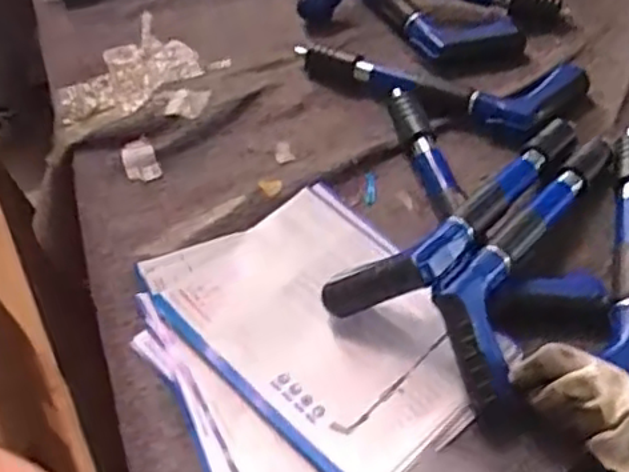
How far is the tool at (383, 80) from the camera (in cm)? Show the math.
Opposite edges: (306, 68), (587, 89)
Physical size across the view ≈ 31.5 cm
Apparent size = √((587 − 306)² + (89 − 68)²) = 282 px
Focal length ≈ 750 px
Distance = focal length × physical size / apparent size = 750 × 31.5 / 282 = 83.8 cm
